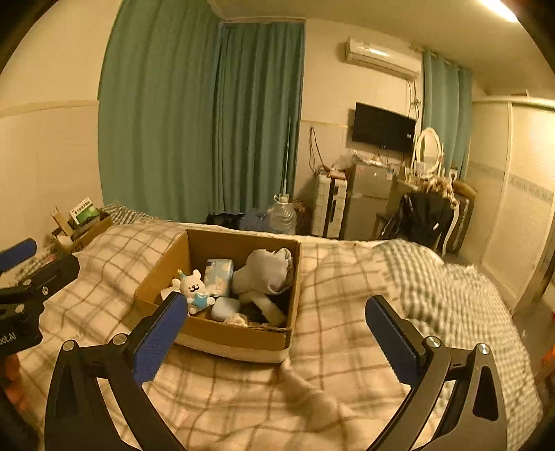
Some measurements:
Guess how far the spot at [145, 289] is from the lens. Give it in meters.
around 0.257 meters
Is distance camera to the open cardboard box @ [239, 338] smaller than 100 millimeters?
no
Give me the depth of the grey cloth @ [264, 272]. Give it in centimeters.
around 32.1 centimeters
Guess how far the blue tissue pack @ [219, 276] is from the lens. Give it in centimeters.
around 37.3 centimeters
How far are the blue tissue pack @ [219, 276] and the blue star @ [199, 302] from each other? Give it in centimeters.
around 6.7 centimeters
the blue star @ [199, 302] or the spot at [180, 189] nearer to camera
the blue star @ [199, 302]
